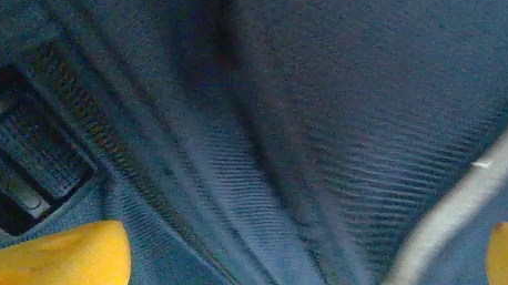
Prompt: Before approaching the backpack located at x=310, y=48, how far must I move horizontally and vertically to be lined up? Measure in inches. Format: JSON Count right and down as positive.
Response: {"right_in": 0.0, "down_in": -1.1}

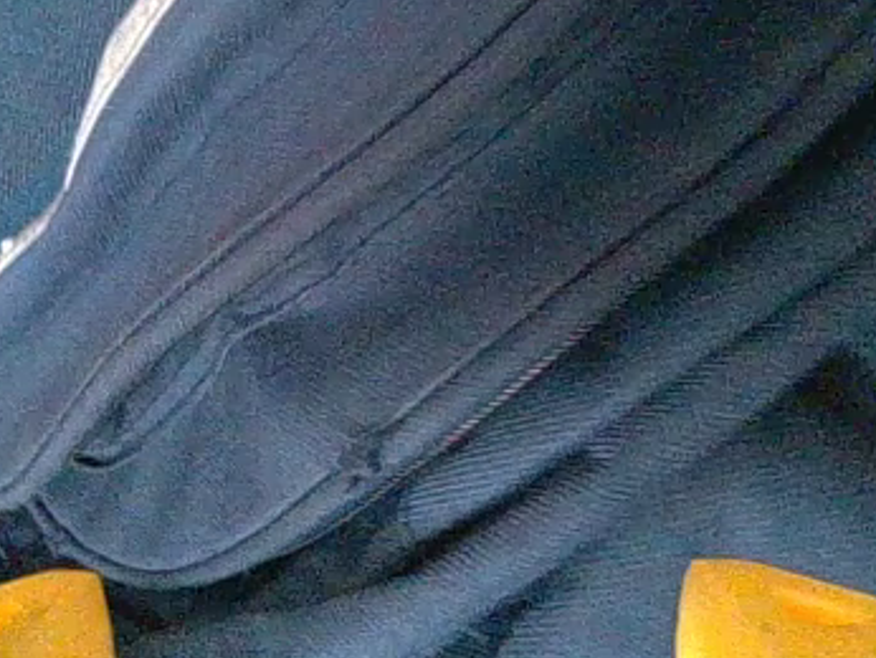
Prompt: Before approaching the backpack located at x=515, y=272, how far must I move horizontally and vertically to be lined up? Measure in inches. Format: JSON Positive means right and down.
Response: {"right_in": 0.7, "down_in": -0.3}

